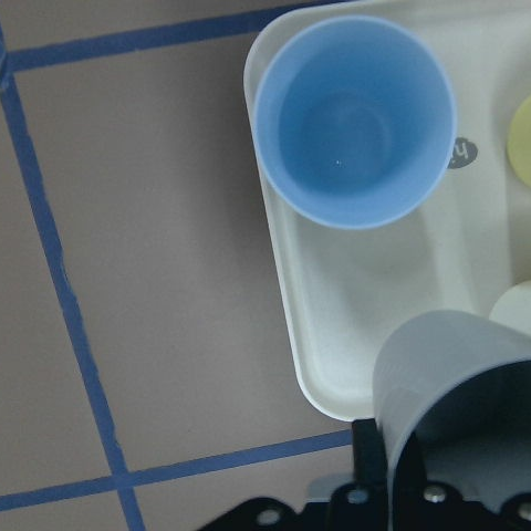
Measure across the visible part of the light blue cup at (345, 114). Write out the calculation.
Real size ~ 9.9 cm
Edges: (280, 49), (427, 196)
Apparent size = sqrt((427 - 280)**2 + (196 - 49)**2) = 208 px
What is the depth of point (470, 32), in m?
0.279
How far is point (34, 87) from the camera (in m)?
0.280
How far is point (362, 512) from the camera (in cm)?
10.7
